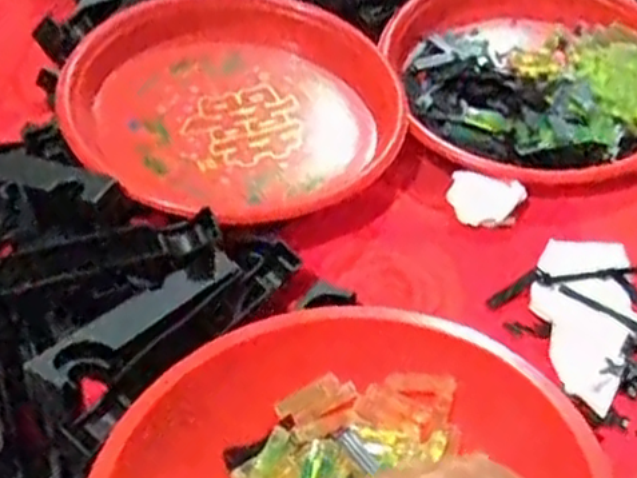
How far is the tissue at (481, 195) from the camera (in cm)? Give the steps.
Edge pixels: (445, 198), (527, 198)
Real size ≈ 6.1 cm
Size in pixels = 527 − 445 = 82 px
Focal length ≈ 860 px
Depth = focal length × real size ÷ size in pixels = 860 × 6.1 ÷ 82 = 64.0 cm
